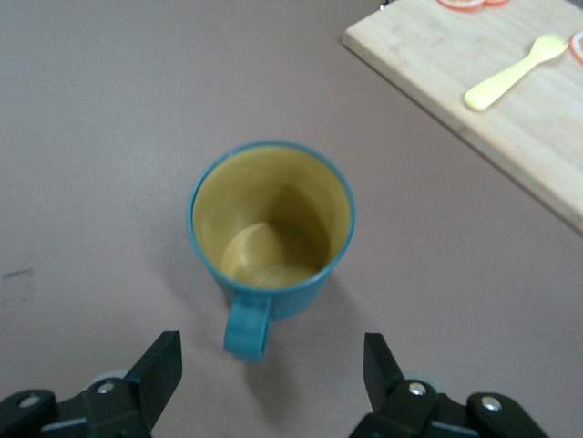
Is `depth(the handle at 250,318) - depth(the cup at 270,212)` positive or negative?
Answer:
Negative.
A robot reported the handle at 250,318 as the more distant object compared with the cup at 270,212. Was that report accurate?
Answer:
No.
